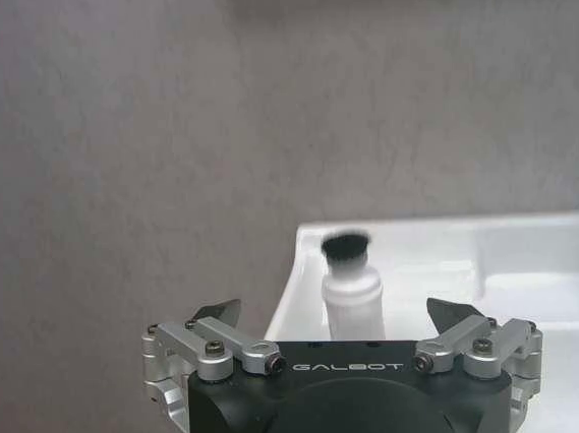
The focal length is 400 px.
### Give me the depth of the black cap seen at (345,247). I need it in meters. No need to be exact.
0.25 meters

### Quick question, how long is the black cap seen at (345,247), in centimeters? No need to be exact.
3 centimeters

